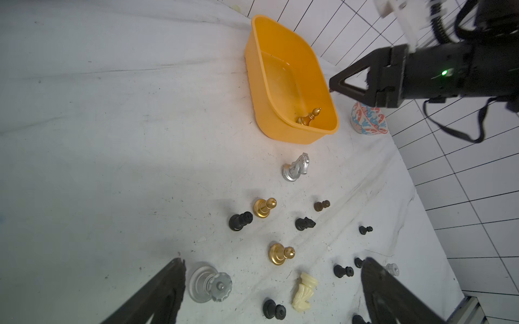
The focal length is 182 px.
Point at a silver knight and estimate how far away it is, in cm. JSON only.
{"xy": [295, 167], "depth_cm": 29.3}
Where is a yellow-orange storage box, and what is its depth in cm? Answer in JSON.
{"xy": [281, 132], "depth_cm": 29.9}
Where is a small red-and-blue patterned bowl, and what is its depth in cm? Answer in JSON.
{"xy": [367, 120], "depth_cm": 45.5}
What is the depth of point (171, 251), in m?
0.19
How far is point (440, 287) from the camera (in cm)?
43.7
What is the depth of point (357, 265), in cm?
31.4
